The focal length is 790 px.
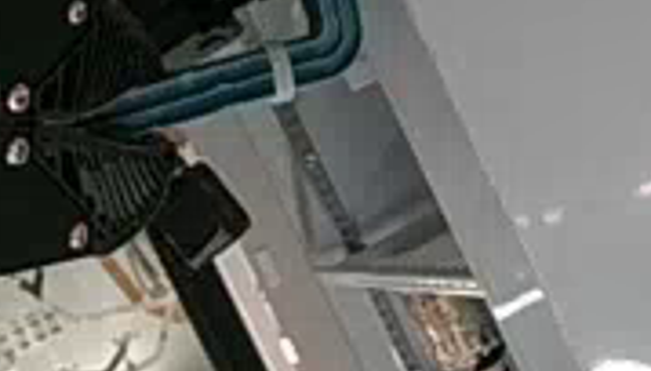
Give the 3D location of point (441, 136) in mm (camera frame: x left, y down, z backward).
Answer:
(-37, -15, -243)

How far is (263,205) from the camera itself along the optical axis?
70.7 centimetres

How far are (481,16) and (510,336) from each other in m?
0.11

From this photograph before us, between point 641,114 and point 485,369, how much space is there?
0.36 metres

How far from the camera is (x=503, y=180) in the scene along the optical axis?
0.23 meters

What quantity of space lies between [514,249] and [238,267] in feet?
1.62

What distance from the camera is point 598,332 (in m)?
0.23

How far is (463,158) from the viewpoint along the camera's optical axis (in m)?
0.24

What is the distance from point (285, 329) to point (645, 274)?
19.55 inches

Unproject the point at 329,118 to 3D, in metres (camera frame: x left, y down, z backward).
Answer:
(-0.005, -0.061, -0.714)

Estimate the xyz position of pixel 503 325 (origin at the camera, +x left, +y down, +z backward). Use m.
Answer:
(-0.061, 0.047, -0.266)

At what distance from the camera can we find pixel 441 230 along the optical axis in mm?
603

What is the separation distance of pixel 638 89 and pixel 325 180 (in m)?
0.48

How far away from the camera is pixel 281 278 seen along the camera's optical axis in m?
0.71

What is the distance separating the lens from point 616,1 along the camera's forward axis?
0.24 meters

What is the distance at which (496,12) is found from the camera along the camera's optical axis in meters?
0.23

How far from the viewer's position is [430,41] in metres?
0.23
